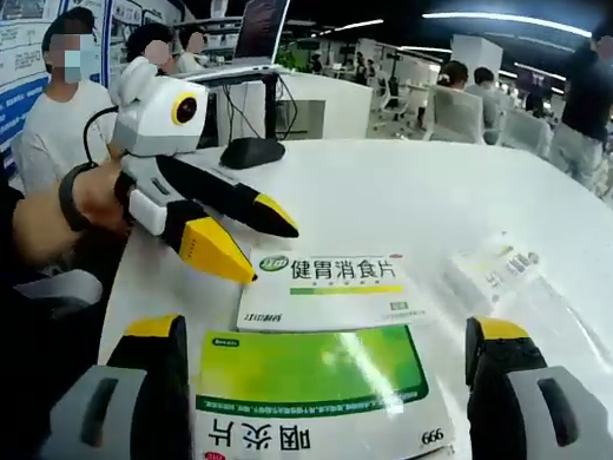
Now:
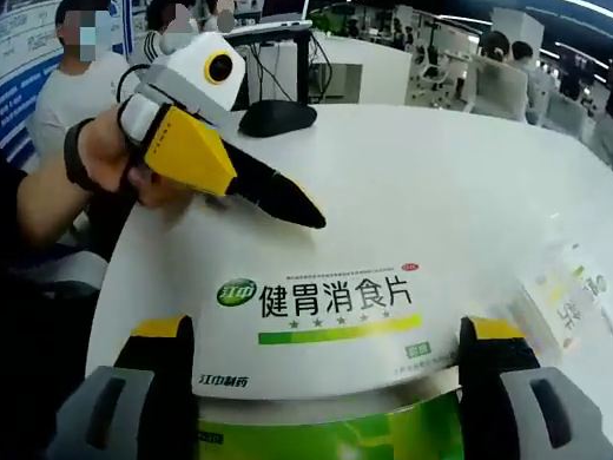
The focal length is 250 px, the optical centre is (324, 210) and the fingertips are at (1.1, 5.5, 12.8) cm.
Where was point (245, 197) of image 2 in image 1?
[230, 217]
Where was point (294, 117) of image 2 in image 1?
[266, 151]
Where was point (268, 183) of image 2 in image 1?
[251, 204]
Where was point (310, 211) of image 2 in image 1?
[286, 226]
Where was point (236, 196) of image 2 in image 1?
[222, 217]
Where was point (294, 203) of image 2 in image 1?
[273, 219]
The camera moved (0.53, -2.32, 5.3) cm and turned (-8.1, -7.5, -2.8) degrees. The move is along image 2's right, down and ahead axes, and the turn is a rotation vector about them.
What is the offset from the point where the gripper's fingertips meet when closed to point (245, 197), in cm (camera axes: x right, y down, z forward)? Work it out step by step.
Match in image 1: (230, 217)
Lens distortion: too large to triangulate
Depth ≈ 17.1 cm
Right of the camera ≈ -5.6 cm
Down from the camera ≈ -0.9 cm
Offset = (right, down, depth) − fingertips = (-5.6, -0.9, 17.1) − (1.1, 5.5, 12.8) = (-6.7, -6.4, 4.3) cm
Is that point where the fingertips would close? no
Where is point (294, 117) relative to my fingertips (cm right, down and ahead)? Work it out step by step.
Match in image 1: (266, 151)
Lens distortion: small
Without the rotation = (266, 151) rotated by (8.1, 7.5, 2.8) degrees = (302, 112)
Shift in x = 302 − 294 = 8 px, too small to triangulate
Depth ≈ 29.8 cm
Right of the camera ≈ -3.8 cm
Down from the camera ≈ -11.7 cm
Offset = (right, down, depth) − fingertips = (-3.8, -11.7, 29.8) − (1.1, 5.5, 12.8) = (-4.9, -17.2, 17.0) cm
Is that point where the fingertips would close? no
